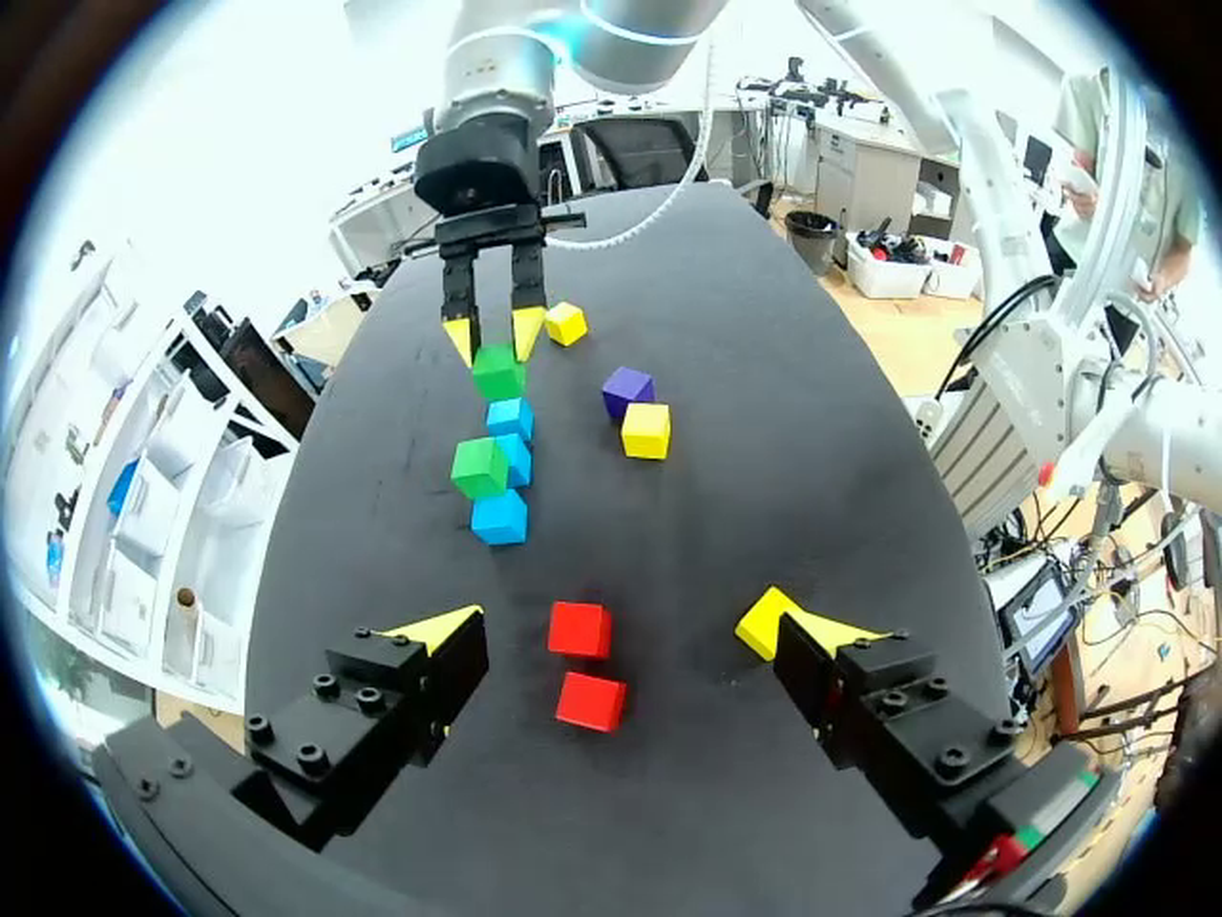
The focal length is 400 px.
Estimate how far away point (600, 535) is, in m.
0.28
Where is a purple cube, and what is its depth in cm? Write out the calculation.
Position in the image: (631, 386)
Opposite edges: (606, 403), (648, 376)
Size in pixels = √((648 - 606)² + (403 - 376)²) = 50 px
Real size ≈ 3.9 cm
Depth = focal length × real size / size in pixels = 400 × 3.9 / 50 = 31.2 cm
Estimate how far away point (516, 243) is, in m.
0.24
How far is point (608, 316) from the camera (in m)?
0.42
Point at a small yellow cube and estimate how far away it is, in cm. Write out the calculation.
Position in the image: (646, 421)
Opposite edges: (645, 404), (645, 457)
Size in pixels = 457 - 404 = 53 px
Real size ≈ 4.0 cm
Depth = focal length × real size / size in pixels = 400 × 4.0 / 53 = 30.2 cm
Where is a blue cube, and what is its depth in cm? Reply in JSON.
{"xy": [499, 516], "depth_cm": 26.6}
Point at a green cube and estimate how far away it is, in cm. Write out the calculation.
Position in the image: (482, 467)
Opposite edges: (480, 440), (480, 497)
Size in pixels = 497 - 440 = 57 px
Real size ≈ 3.9 cm
Depth = focal length × real size / size in pixels = 400 × 3.9 / 57 = 27.4 cm
